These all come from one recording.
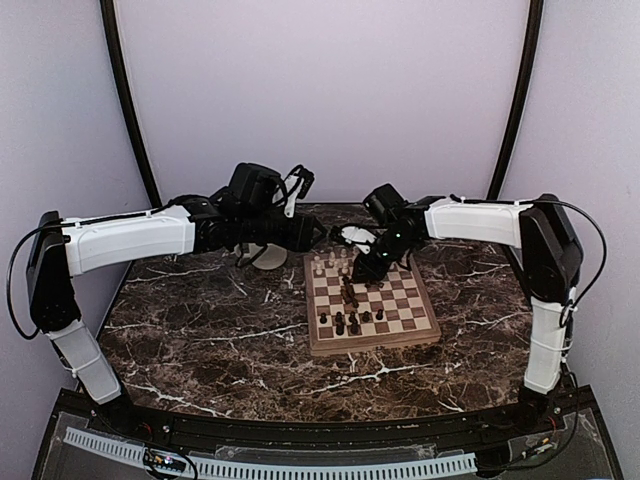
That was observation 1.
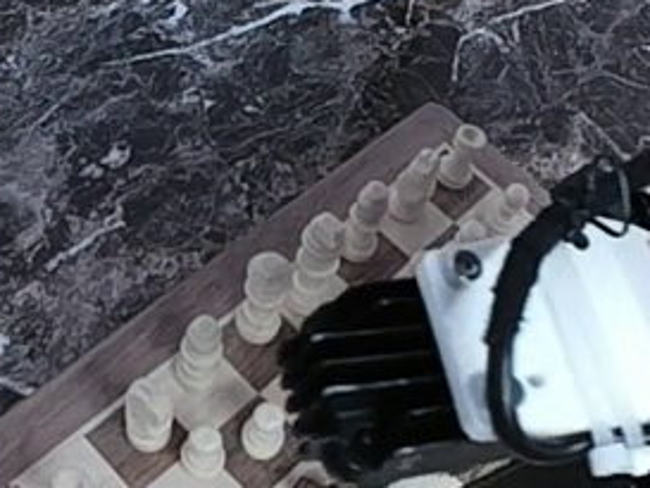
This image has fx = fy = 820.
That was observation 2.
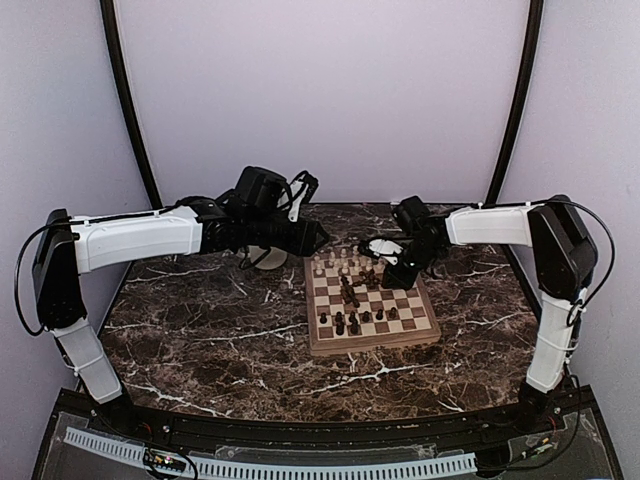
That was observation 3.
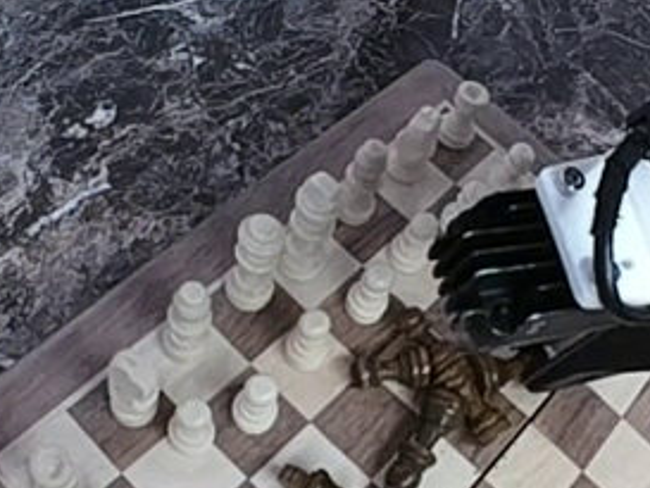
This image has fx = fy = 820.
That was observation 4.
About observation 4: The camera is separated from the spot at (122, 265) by 32.9 cm.
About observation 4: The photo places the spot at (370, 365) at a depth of 29.4 cm.
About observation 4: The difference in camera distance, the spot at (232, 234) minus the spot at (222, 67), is -7.2 cm.
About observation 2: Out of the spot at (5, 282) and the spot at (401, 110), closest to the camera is the spot at (5, 282).
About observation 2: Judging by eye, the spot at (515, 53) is 47.7 cm from the camera.
